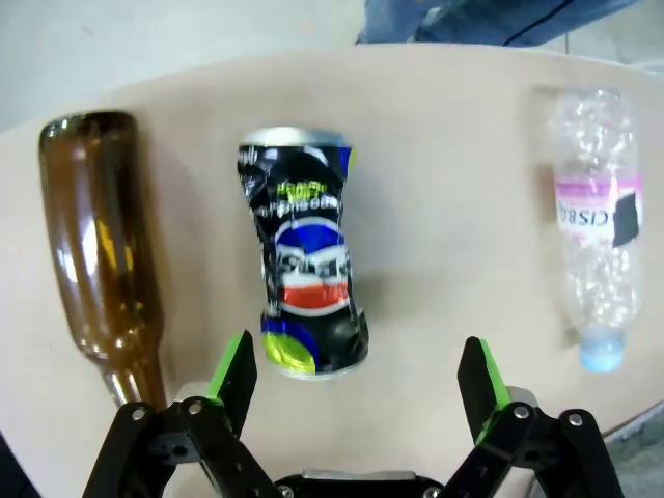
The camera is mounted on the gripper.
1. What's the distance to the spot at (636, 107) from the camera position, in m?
0.185 meters
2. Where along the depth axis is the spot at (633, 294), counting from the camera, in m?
0.171 meters
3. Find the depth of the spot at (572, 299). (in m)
0.197 meters
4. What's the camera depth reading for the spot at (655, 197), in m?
0.201 meters
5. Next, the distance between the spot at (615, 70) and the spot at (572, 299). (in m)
0.159 meters
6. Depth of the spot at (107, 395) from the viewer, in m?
0.217 meters
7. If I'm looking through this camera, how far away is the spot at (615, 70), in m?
0.179 meters
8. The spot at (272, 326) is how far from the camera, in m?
0.164 meters
